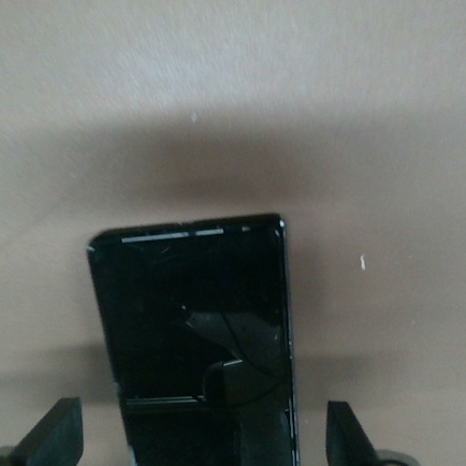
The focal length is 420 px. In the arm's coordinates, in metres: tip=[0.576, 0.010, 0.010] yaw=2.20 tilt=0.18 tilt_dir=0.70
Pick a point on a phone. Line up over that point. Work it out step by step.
Phone: pixel (195, 365)
Going straight down, the gripper lands at: (208, 406)
Gap right in the image ≈ -0.004 m
Gap up in the image ≈ 0.019 m
Image right, in the arm's axes = (cos(yaw), sin(yaw)) = (cos(2.20), sin(2.20)) = (-0.589, 0.808)
Image up, in the arm's axes = (-sin(yaw), cos(yaw)) = (-0.808, -0.589)
Move = gap right · image right + gap up · image up = -0.004 · (-0.589, 0.808) + 0.019 · (-0.808, -0.589) = (-0.013, -0.014) m
Target = tip + move = (0.576, 0.010) + (-0.013, -0.014) = (0.563, -0.004) m
Length of the move = √((-0.013)² + (-0.014)²) = 0.019 m
Lined up to begin with (within 0.02 m)? 0.019 < 0.02, so yes
